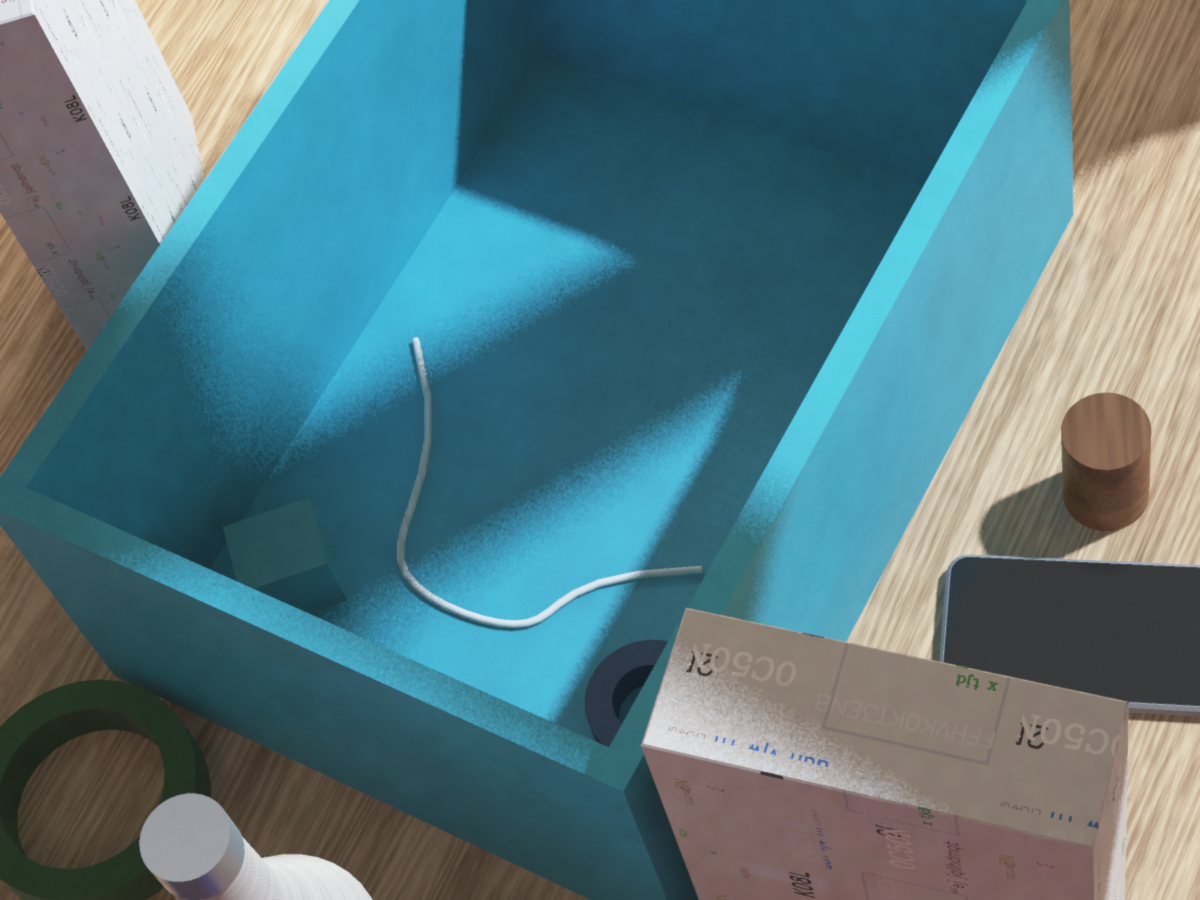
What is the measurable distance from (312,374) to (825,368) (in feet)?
1.028

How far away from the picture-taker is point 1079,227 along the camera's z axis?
127.4 cm

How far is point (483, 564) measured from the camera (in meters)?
1.234

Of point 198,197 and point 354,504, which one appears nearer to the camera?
point 198,197

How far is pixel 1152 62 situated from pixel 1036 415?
206 millimetres

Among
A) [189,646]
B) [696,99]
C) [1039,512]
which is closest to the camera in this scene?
[189,646]

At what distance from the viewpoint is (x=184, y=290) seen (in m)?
1.148

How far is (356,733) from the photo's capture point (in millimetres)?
1108

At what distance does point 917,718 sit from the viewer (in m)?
0.931

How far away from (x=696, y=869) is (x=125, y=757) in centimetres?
30.7

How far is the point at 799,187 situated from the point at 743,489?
0.168 metres

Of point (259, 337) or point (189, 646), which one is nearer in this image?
point (189, 646)

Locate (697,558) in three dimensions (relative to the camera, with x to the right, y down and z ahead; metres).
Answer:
(0.044, 0.049, 1.217)

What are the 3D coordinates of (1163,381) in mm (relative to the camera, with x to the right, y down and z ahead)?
(257, -31, 1226)

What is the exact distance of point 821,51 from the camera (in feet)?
4.078

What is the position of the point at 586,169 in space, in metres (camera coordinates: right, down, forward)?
(-0.007, -0.139, 1.334)

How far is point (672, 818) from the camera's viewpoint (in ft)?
3.285

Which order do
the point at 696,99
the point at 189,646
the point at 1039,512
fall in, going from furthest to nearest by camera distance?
the point at 696,99
the point at 1039,512
the point at 189,646

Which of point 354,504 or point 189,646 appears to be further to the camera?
point 354,504

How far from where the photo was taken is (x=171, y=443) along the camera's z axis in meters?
1.184

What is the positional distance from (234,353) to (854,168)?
1.049 ft

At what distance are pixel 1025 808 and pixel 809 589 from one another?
0.710 ft

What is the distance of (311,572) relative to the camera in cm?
120.6
